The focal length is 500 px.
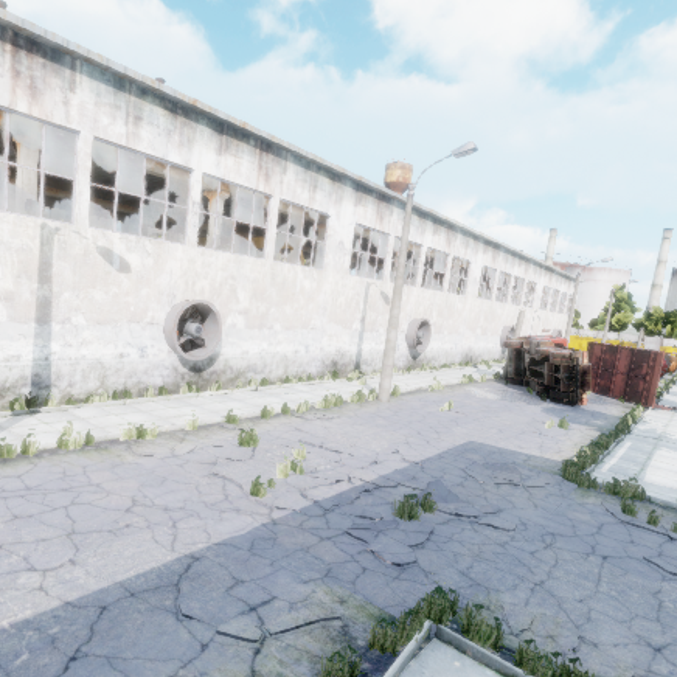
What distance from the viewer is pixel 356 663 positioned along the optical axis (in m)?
5.14

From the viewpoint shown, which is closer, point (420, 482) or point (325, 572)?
point (325, 572)

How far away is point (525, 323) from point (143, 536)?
49930 mm

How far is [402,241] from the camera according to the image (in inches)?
822

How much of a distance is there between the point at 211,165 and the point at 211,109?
5.91 ft

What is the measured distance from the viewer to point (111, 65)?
14.0 metres

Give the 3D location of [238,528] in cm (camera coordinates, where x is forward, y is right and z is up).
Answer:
(819, -173, -326)

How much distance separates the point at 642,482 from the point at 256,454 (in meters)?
10.6

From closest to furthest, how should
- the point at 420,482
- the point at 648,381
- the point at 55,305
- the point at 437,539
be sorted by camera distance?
1. the point at 437,539
2. the point at 420,482
3. the point at 55,305
4. the point at 648,381

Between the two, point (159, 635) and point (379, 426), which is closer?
point (159, 635)

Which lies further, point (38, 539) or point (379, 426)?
point (379, 426)

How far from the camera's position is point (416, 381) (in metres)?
28.8

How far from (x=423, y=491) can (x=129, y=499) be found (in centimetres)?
610

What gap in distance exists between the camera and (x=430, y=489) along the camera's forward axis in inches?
434

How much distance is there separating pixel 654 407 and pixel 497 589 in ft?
84.8

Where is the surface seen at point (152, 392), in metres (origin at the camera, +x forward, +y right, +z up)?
(16.70, -6.50, -1.88)

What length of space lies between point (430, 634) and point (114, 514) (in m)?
5.36

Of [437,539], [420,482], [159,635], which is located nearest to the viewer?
[159,635]

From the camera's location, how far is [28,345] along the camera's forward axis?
13370mm

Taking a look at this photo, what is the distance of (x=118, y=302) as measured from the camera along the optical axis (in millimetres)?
15500

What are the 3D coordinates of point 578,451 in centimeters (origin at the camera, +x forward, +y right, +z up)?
(1567, 719, -346)

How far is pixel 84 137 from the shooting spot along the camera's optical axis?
14.0m

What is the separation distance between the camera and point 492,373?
3764 cm
